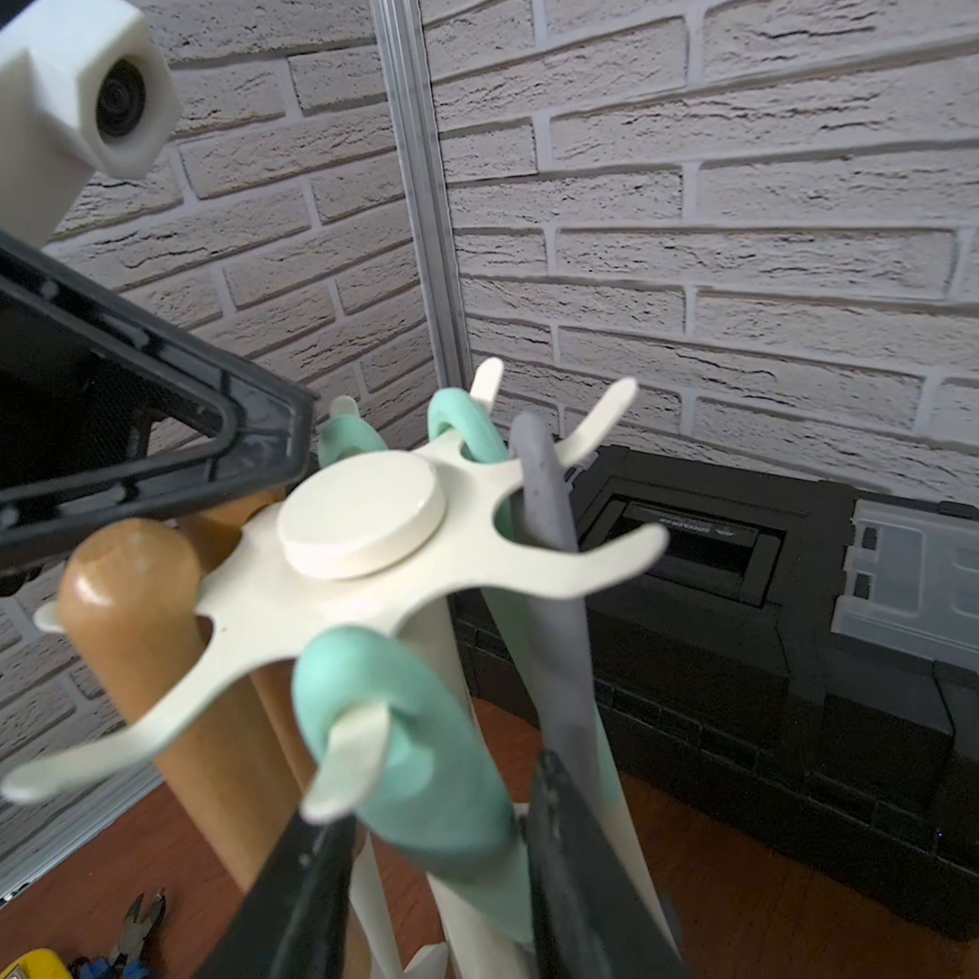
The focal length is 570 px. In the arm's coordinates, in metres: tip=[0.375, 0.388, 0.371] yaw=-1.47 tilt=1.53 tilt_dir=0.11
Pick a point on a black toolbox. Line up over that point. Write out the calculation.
Black toolbox: pixel (839, 672)
Going straight down, the gripper lands at: (447, 789)
Gap right in the image ~ 0.182 m
Gap up in the image ~ 0.158 m
Image right, in the arm's axes = (cos(yaw), sin(yaw)) = (cos(-1.47), sin(-1.47)) = (0.101, -0.995)
Image up, in the arm's axes = (-sin(yaw), cos(yaw)) = (0.995, 0.101)
Move = gap right * image right + gap up * image up = 0.182 * (0.101, -0.995) + 0.158 * (0.995, 0.101) = (0.176, -0.165) m
Goal = tip + move = (0.375, 0.388) + (0.176, -0.165) = (0.551, 0.223) m
Distance to move = sqrt(0.176**2 + (-0.165)**2) = 0.241 m
Already lined up (within 0.02 m)? 0.241 >= 0.02, so no
